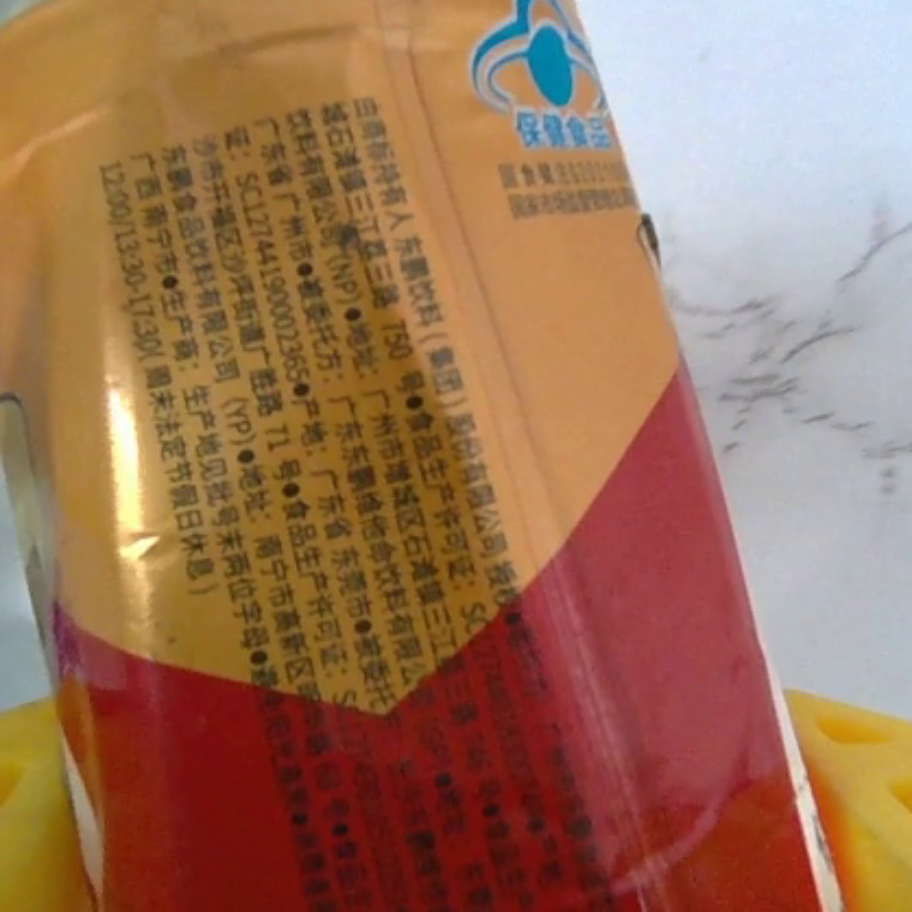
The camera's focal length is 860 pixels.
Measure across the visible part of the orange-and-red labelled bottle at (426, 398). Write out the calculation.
Actual span ≈ 5.3 cm
Endpoints: (7, 483), (679, 348)
Span in pixels = √((679 - 7)² + (483 - 348)²) = 685 px
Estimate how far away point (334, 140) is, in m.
0.062
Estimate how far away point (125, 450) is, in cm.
6.0
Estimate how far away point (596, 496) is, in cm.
6.2
